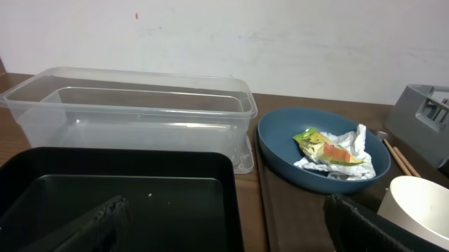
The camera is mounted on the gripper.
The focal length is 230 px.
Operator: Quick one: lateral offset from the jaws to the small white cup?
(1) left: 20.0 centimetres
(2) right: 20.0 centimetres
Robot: (2)
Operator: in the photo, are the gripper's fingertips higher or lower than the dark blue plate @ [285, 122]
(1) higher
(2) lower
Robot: (2)
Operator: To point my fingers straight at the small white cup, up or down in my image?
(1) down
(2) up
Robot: (1)
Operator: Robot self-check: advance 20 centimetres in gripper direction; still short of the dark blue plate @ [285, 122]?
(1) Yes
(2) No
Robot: (1)
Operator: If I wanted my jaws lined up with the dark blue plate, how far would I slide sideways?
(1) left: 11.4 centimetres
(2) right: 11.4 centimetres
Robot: (2)
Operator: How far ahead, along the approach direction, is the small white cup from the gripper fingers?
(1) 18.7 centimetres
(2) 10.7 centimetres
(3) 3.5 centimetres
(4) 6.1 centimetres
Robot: (2)
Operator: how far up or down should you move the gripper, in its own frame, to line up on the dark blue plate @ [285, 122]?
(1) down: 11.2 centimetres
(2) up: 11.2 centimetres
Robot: (1)
